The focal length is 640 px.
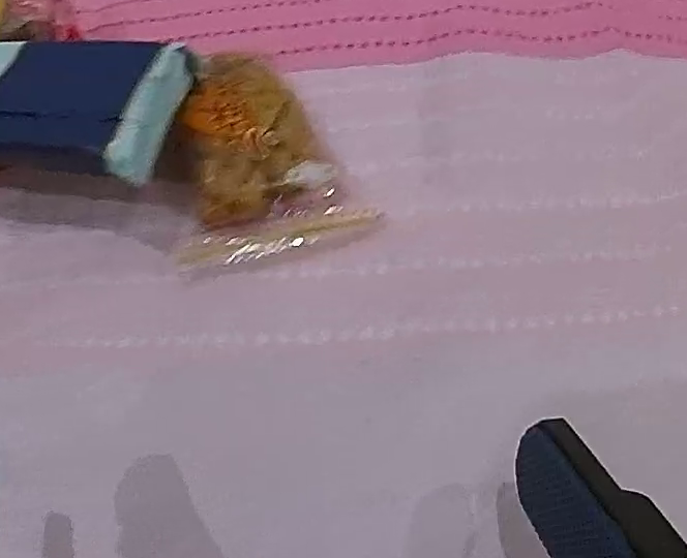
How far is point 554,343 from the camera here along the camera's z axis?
0.16 metres

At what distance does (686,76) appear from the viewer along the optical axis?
0.726 feet

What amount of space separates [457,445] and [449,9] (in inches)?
7.43

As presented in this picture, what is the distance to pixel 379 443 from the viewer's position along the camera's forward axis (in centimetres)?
14.6

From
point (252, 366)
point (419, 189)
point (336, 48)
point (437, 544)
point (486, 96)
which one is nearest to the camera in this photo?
point (437, 544)

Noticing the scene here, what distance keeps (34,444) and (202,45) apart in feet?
0.58

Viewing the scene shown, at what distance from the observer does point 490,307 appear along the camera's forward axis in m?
0.17

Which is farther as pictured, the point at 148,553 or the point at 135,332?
the point at 135,332

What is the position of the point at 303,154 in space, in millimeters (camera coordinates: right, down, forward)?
(-12, -37, 186)

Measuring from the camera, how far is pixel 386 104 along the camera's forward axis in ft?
0.71

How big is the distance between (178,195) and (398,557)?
0.13m

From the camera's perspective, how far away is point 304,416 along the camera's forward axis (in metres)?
0.15

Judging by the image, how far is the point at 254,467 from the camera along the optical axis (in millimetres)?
144

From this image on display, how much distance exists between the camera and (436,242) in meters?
0.18

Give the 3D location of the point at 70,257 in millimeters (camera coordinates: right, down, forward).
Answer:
(-85, -6, 185)

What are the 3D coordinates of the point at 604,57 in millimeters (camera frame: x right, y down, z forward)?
(107, -86, 230)

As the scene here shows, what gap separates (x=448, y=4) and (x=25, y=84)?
0.18 metres

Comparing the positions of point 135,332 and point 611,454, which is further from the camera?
point 135,332

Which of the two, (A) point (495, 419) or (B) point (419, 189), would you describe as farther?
(B) point (419, 189)

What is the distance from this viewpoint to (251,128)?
7.26 inches

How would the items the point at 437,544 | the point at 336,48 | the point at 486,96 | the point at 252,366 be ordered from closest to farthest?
the point at 437,544 < the point at 252,366 < the point at 486,96 < the point at 336,48

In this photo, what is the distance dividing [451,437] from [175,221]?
105 mm
